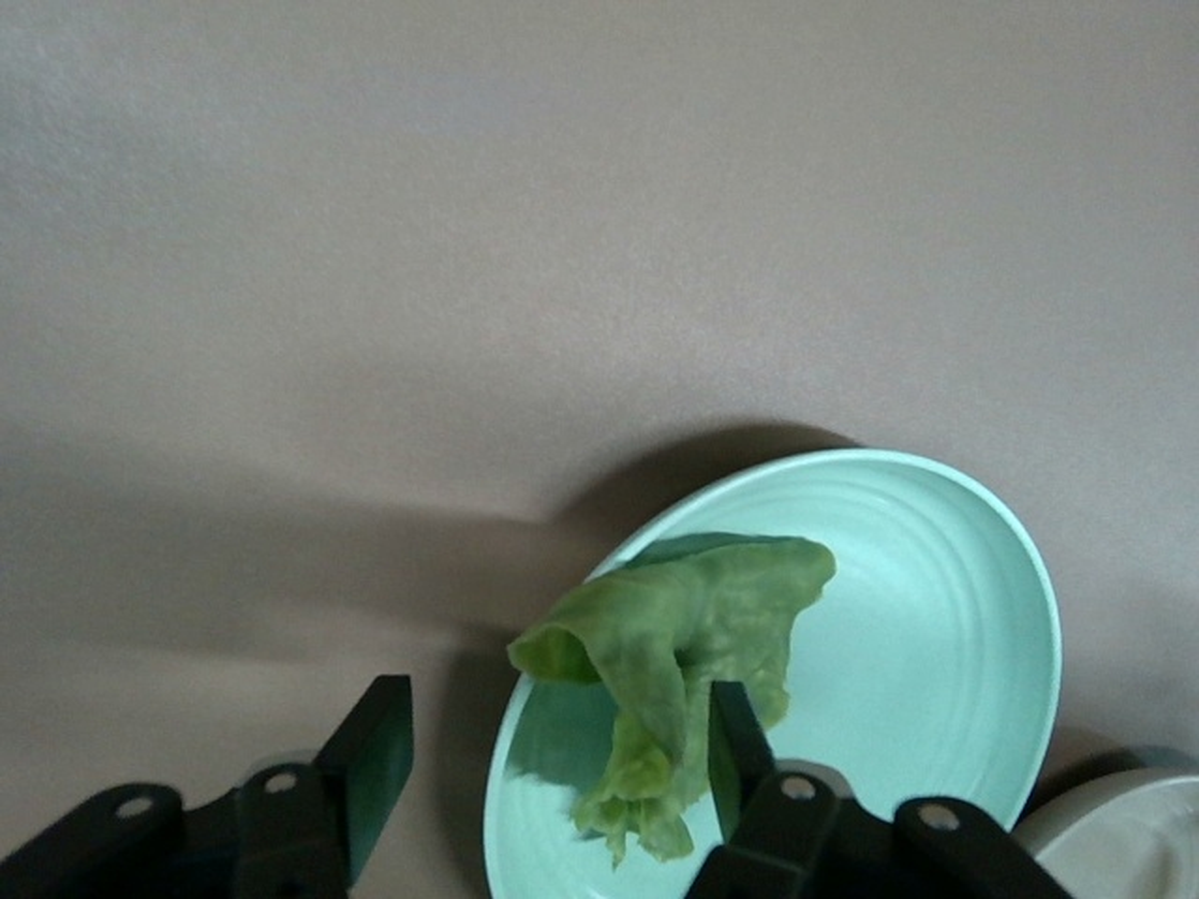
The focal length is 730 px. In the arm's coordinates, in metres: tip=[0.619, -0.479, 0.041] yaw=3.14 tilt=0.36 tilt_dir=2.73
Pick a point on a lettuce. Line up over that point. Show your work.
Lettuce: pixel (669, 658)
Where the gripper would land: (519, 649)
Error right in the picture: about 0.024 m
Error up in the picture: about 0.016 m
Picture right, in the arm's axes = (cos(yaw), sin(yaw)) = (cos(3.14), sin(3.14)) = (-1.000, 0.002)
Picture up, in the arm's axes = (-sin(yaw), cos(yaw)) = (-0.002, -1.000)
Move = error right * picture right + error up * picture up = 0.024 * (-1.000, 0.002) + 0.016 * (-0.002, -1.000) = (-0.024, -0.016) m
New position = tip + move = (0.619, -0.479) + (-0.024, -0.016) = (0.595, -0.495) m
Length of the move = sqrt((-0.024)^2 + (-0.016)^2) = 0.029 m
Lined up before moving (within 0.02 m)? 0.029 >= 0.02, so no
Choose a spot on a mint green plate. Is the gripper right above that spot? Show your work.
Mint green plate: pixel (935, 647)
Where the gripper would land: (519, 649)
Error right in the picture: about 0.142 m
Error up in the picture: about -0.024 m
Picture right, in the arm's axes = (cos(yaw), sin(yaw)) = (cos(3.14), sin(3.14)) = (-1.000, 0.002)
Picture up, in the arm's axes = (-sin(yaw), cos(yaw)) = (-0.002, -1.000)
Move = error right * picture right + error up * picture up = 0.142 * (-1.000, 0.002) + (-0.024) * (-0.002, -1.000) = (-0.142, 0.024) m
New position = tip + move = (0.619, -0.479) + (-0.142, 0.024) = (0.477, -0.455) m
Length of the move = sqrt((-0.142)^2 + 0.024^2) = 0.144 m
Lined up (within 0.02 m)? 0.144 >= 0.02, so no
